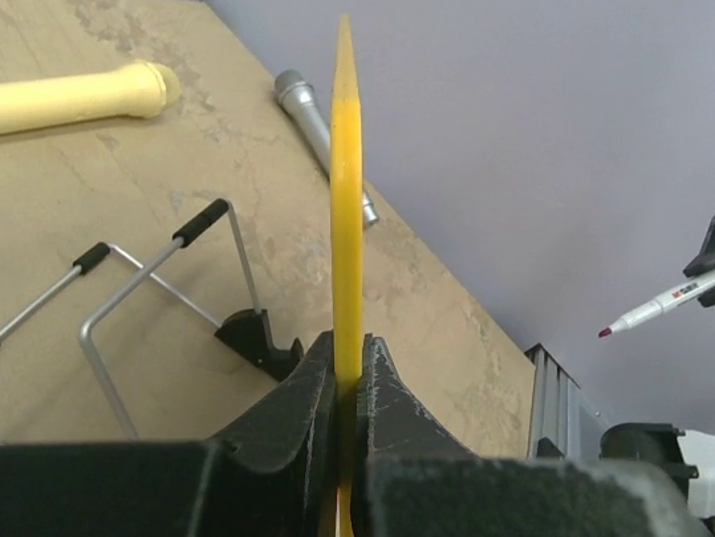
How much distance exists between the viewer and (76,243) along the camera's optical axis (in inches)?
14.25

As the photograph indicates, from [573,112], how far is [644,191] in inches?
5.46

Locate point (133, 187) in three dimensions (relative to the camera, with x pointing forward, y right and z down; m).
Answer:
(0.427, -0.182, -0.066)

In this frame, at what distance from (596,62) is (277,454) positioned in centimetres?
68.2

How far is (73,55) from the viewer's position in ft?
1.549

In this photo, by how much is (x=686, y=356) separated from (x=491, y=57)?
501mm

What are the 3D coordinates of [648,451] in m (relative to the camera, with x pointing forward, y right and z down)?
(0.470, 0.272, 0.171)

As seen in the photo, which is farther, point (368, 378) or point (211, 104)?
point (211, 104)

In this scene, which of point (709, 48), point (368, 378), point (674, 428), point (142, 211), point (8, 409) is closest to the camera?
point (368, 378)

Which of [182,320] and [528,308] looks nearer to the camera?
[182,320]

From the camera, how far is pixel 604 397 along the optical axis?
785 mm

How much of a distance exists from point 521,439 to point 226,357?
1.285 feet

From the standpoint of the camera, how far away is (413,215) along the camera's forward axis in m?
0.777

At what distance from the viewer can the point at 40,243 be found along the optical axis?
13.53 inches

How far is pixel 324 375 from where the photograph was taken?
11.5cm

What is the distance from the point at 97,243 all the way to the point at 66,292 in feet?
0.139

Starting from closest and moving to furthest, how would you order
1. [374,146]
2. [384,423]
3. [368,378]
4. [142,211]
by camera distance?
1. [384,423]
2. [368,378]
3. [142,211]
4. [374,146]

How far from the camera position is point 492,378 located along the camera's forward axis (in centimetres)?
64.9

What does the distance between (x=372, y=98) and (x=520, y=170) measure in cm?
23.2

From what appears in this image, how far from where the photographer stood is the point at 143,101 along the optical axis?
17.85 inches

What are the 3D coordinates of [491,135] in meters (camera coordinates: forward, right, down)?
(0.694, 0.183, -0.181)

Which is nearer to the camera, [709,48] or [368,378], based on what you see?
[368,378]

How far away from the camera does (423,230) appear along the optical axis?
779 mm
